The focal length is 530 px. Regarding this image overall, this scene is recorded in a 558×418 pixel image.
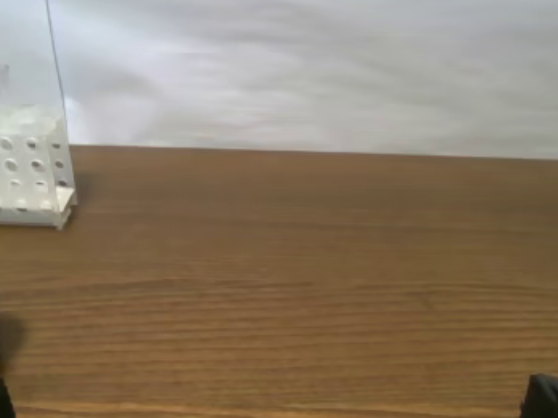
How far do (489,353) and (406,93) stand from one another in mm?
347

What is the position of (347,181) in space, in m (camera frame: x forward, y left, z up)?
(0.567, -0.072, 0.028)

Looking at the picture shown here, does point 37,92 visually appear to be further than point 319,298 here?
Yes

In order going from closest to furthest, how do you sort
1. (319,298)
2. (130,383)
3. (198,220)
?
(130,383) < (319,298) < (198,220)

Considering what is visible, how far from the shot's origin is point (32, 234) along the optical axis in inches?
17.49

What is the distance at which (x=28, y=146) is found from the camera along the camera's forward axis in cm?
42.2

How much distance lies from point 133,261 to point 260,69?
0.915ft

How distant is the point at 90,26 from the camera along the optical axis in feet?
1.848

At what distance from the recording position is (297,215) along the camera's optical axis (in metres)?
0.498

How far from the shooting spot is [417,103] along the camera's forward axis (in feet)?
2.024

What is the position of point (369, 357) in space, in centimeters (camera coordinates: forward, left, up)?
(33.9, -5.9, -9.7)

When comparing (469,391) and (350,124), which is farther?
(350,124)

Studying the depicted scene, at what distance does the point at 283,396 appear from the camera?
306 mm

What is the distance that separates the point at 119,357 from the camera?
325mm

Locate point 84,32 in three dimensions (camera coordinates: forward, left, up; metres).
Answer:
(0.567, 0.208, 0.188)

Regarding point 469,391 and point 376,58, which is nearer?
point 469,391

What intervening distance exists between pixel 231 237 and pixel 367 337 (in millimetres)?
157

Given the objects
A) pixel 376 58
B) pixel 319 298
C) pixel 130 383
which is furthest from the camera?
pixel 376 58

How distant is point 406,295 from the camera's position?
1.313 ft

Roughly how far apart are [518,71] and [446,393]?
426 mm

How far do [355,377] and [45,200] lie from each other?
0.979ft

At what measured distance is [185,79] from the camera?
0.594 meters

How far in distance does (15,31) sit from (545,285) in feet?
1.877
